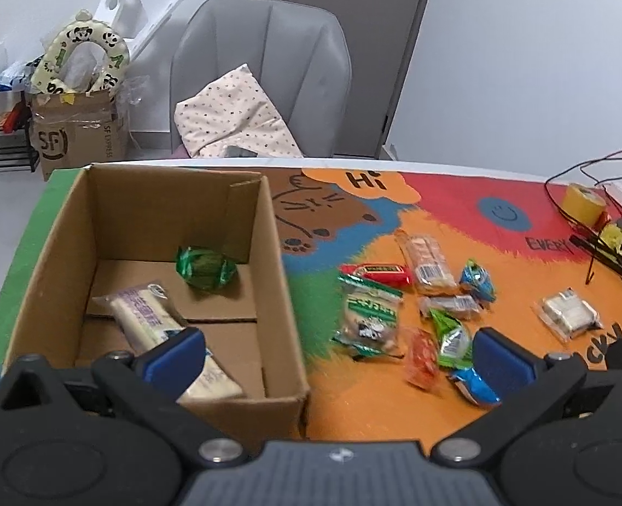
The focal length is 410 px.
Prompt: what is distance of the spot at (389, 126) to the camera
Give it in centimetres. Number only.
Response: 212.3

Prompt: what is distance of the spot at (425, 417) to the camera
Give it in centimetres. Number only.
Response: 28.6

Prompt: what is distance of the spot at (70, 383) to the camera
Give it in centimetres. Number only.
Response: 8.2

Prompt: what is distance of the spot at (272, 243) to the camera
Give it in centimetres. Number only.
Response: 26.6

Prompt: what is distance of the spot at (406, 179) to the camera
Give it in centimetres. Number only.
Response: 58.0

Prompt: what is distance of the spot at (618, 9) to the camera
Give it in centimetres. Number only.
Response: 72.0

